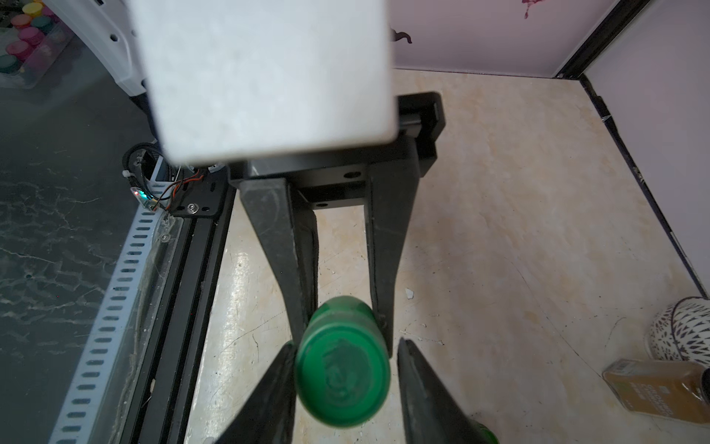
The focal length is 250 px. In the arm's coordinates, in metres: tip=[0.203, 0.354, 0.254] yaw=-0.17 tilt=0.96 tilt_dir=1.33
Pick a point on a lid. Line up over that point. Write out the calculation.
Lid: at (341, 380)
Spot straight below the gripper: (347, 355)
Error right in the image ≈ -0.003 m
Error up in the image ≈ -0.007 m
Image right, in the arm's axes = (cos(yaw), sin(yaw)) = (cos(-0.17), sin(-0.17)) = (0.986, -0.169)
Image up, in the arm's axes = (-sin(yaw), cos(yaw)) = (0.169, 0.986)
Move = error right × image right + error up × image up = -0.003 × (0.986, -0.169) + (-0.007) × (0.169, 0.986) = (-0.004, -0.006) m
Target = tip + move = (0.203, 0.354) + (-0.004, -0.006) = (0.199, 0.348) m
Distance to move = √((-0.004)² + (-0.006)²) = 0.007 m
Lined up before the move (within 0.02 m)? 0.007 < 0.02, so yes
